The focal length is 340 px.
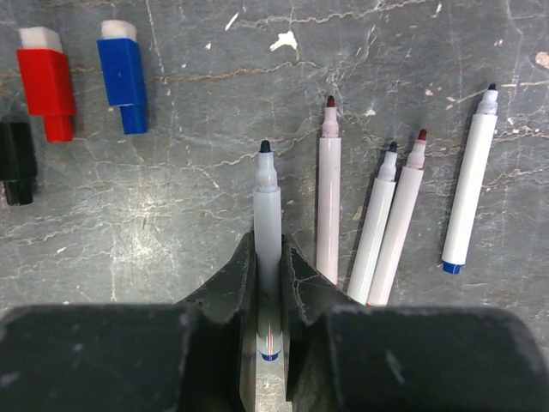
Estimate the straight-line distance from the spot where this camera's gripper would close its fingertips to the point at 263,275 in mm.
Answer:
33

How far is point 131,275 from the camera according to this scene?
156 mm

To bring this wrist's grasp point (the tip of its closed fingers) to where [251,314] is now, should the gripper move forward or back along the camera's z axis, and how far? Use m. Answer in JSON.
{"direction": "back", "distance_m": 0.059}

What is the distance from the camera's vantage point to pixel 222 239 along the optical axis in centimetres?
15.4

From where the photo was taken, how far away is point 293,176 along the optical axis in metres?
0.149

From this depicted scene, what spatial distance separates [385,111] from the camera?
0.144m

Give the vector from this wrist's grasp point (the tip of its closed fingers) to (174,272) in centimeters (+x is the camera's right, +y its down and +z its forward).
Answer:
(-4.5, 1.4, 0.7)

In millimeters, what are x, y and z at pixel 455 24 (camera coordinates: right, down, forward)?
(75, -75, 137)

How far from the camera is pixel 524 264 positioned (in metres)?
0.165

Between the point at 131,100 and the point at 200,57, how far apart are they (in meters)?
0.033

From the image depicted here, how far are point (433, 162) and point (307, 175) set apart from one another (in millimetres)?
58

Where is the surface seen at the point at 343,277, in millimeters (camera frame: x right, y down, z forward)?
(33, 34, 162)

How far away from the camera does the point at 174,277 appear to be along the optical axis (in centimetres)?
15.7

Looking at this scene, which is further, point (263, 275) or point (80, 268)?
point (80, 268)

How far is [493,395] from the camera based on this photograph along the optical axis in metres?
0.030

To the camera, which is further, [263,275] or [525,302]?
[525,302]

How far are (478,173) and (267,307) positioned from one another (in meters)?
0.107

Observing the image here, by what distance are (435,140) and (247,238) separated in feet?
0.307

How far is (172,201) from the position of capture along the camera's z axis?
14.9 centimetres

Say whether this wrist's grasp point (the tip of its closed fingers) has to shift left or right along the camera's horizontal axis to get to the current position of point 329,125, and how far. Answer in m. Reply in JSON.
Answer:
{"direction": "right", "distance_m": 0.025}

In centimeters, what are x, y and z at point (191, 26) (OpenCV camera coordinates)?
(-3.3, -7.2, 13.2)

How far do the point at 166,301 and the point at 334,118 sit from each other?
11.4 cm

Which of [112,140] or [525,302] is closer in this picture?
[112,140]

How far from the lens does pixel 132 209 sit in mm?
148

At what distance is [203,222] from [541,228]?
16.2cm

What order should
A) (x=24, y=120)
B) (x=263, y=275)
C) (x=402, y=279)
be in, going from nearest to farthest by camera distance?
(x=263, y=275) → (x=24, y=120) → (x=402, y=279)

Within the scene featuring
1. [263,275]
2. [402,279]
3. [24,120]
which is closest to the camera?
[263,275]
